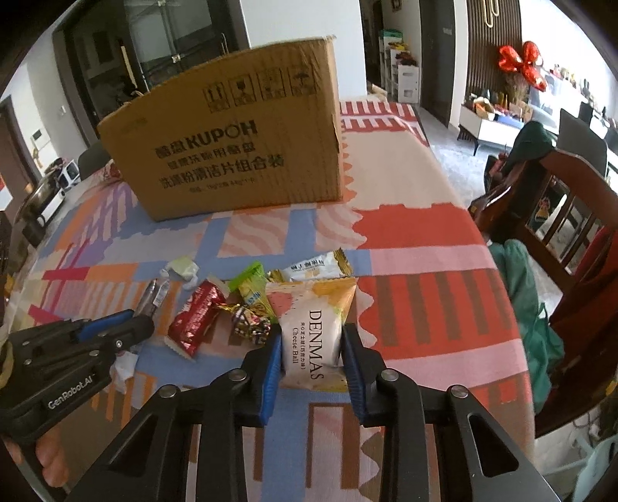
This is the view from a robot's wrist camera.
<question>Depth check: is the surface at (310, 209) in front of the surface at (462, 241) from the camera's point of view? Answer in JSON.</question>
<answer>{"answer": false}</answer>
<question>What's the length of the vector from the surface at (460, 281) to the surface at (328, 387) (inches)? Answer in JSON.</question>
<answer>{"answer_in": 4.8}</answer>
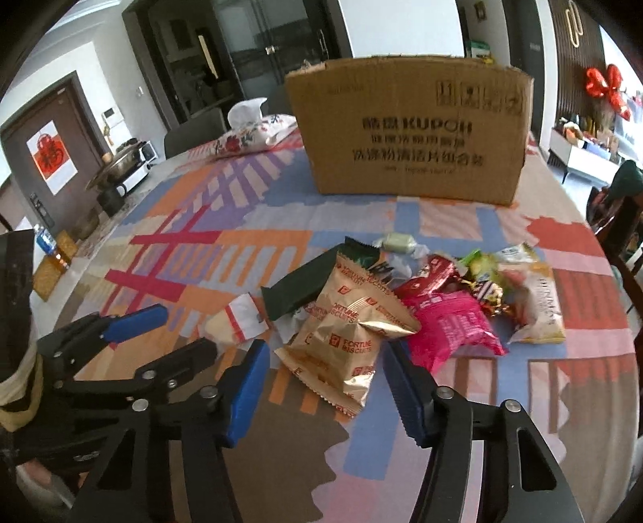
<question>Depth check: is the surface at (203, 186) in front of the surface at (425, 182) from the camera's point of view? Answer in JSON.</question>
<answer>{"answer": false}</answer>
<question>What's the length of the vector from the surface at (420, 423) to the surface at (377, 170) (inches)? Answer in JSON.</question>
<answer>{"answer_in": 9.1}</answer>
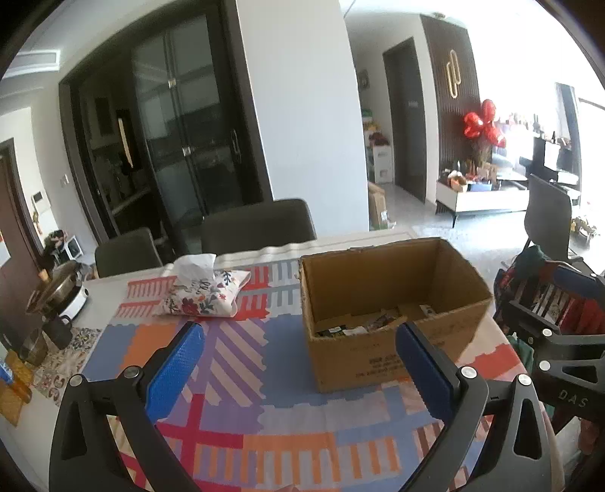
<question>Depth check: is the surface at (369, 194) in front of the surface at (423, 167) from the camera's point of view? Answer in JSON.</question>
<answer>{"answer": true}</answer>
<question>What's the length of the vector from the surface at (423, 167) to the surface at (383, 135) (inches)? Answer in JSON.</question>
<answer>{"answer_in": 45.3}</answer>
